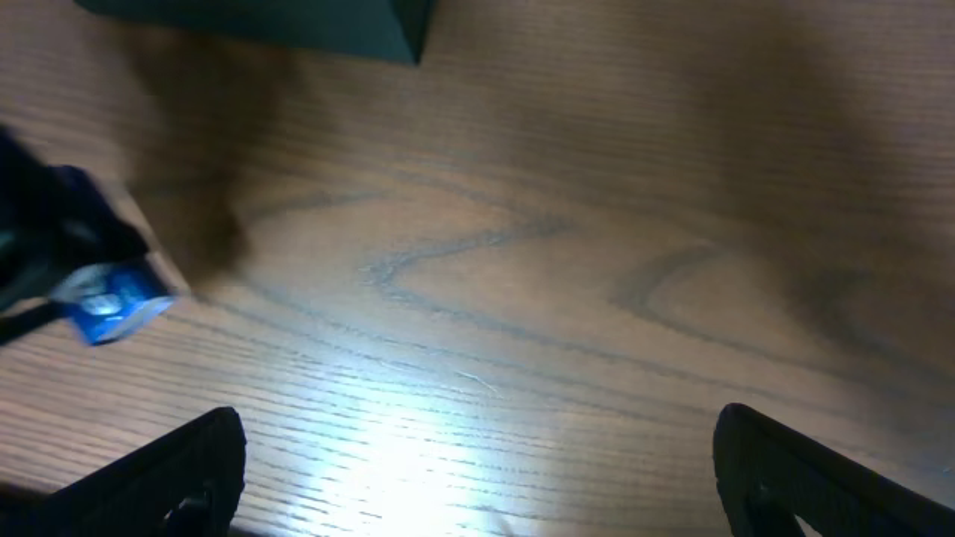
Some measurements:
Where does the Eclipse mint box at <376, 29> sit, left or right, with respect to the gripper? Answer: left
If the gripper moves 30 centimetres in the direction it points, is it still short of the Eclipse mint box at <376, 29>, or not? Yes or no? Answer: no
